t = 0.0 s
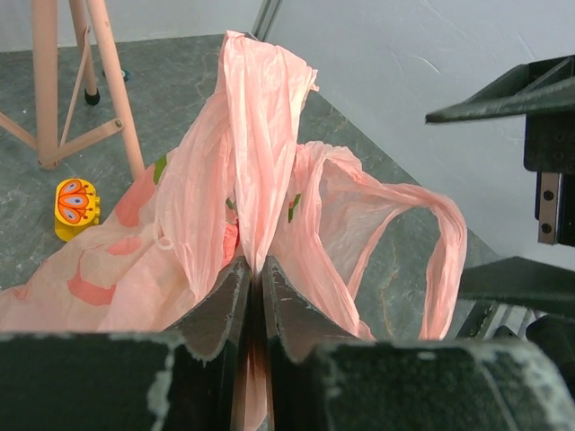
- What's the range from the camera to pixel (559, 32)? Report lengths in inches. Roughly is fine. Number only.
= 23
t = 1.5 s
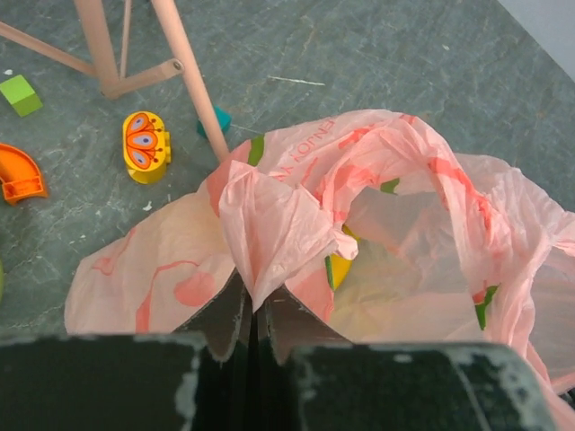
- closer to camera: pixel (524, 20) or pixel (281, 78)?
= pixel (281, 78)
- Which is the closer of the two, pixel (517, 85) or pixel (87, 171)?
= pixel (87, 171)
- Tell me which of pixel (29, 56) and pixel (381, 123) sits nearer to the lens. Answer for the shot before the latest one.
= pixel (29, 56)
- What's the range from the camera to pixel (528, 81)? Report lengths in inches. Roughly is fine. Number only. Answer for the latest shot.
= 22
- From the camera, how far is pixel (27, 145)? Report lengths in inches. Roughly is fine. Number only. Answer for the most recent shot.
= 14
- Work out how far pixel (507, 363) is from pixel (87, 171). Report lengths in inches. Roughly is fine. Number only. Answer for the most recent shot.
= 16
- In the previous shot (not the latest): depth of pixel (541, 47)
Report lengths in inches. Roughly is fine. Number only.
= 24
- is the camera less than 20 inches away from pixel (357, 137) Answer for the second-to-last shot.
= no
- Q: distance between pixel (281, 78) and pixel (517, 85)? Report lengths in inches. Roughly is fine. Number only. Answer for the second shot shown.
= 13
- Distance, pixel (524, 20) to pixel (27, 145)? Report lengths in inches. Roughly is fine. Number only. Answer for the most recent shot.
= 28
